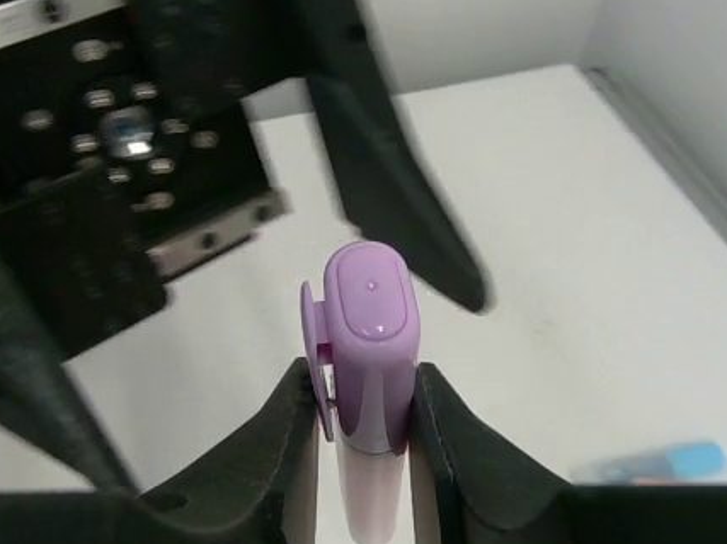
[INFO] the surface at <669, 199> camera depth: 69 centimeters
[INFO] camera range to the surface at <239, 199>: 22 centimeters
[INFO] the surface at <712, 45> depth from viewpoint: 72 centimeters
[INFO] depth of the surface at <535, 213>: 67 centimeters
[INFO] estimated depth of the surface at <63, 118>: 18 centimeters
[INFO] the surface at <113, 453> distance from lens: 14 centimeters
